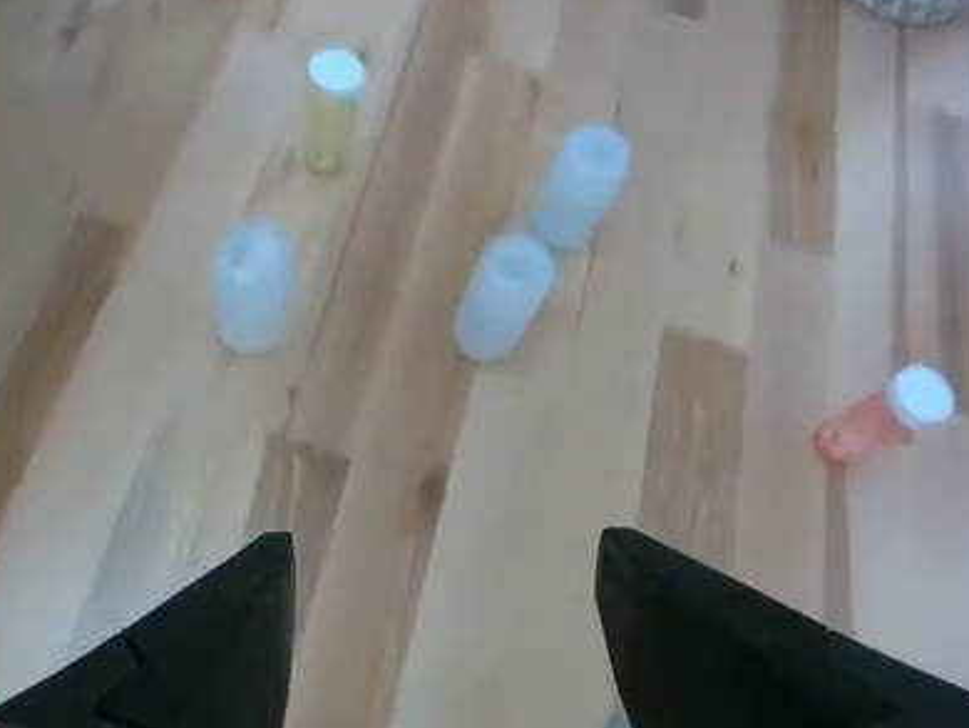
Counting the white labelled bottle at 510,282 and the white cap at 920,393, how many lie further left in the image than the white cap at 920,393: none or one?
a: none
b: one
=> b
If someone blew on the white cap at 920,393 from the side facing away from the middle of the photo, which way would it drift in the image, right or left?
a: right
b: left
=> b
